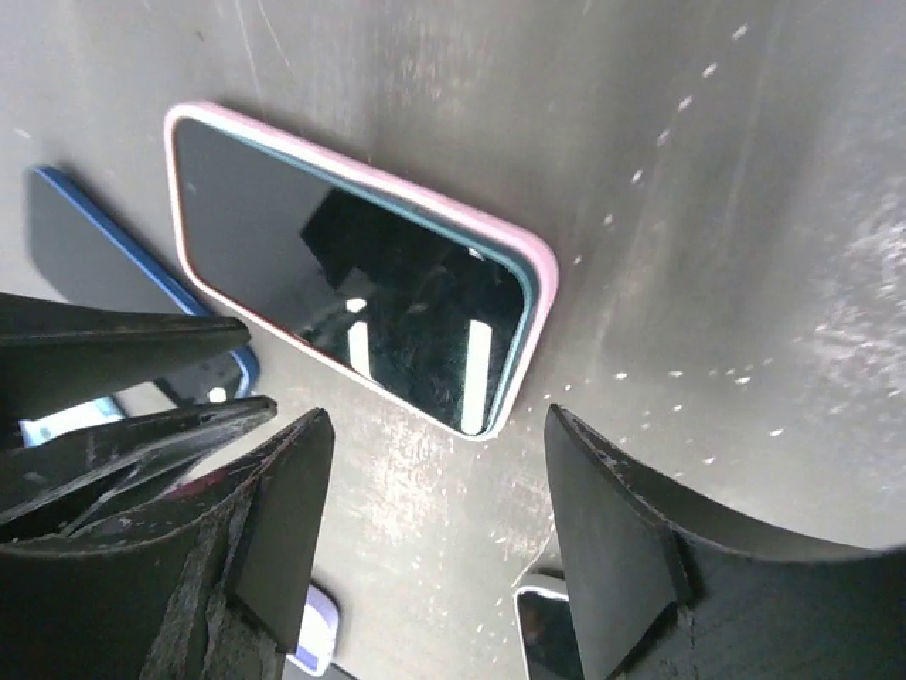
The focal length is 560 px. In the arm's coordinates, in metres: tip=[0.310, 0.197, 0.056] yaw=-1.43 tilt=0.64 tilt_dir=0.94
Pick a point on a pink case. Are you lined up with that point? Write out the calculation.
Pink case: at (544, 305)
Spot straight below the gripper: (489, 368)
Error right in the picture: about 0.017 m
Error up in the picture: about 0.025 m
Picture right, in the arm's axes = (cos(yaw), sin(yaw)) = (cos(-1.43), sin(-1.43)) = (0.140, -0.990)
Picture up, in the arm's axes = (-sin(yaw), cos(yaw)) = (0.990, 0.140)
Move = error right * picture right + error up * picture up = 0.017 * (0.140, -0.990) + 0.025 * (0.990, 0.140) = (0.027, -0.013) m
Goal = tip + move = (0.310, 0.197) + (0.027, -0.013) = (0.337, 0.184) m
Length of the move = sqrt(0.027^2 + (-0.013)^2) = 0.030 m
Lined up (within 0.02 m)? 0.030 >= 0.02, so no
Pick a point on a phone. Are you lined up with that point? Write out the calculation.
Phone: at (354, 291)
Spot straight below the gripper: (489, 368)
Error right in the picture: about -0.051 m
Error up in the picture: about 0.017 m
Picture right, in the arm's axes = (cos(yaw), sin(yaw)) = (cos(-1.43), sin(-1.43)) = (0.140, -0.990)
Picture up, in the arm's axes = (-sin(yaw), cos(yaw)) = (0.990, 0.140)
Move = error right * picture right + error up * picture up = -0.051 * (0.140, -0.990) + 0.017 * (0.990, 0.140) = (0.010, 0.053) m
Goal = tip + move = (0.310, 0.197) + (0.010, 0.053) = (0.320, 0.250) m
Length of the move = sqrt(0.010^2 + 0.053^2) = 0.054 m
Lined up (within 0.02 m)? 0.054 >= 0.02, so no
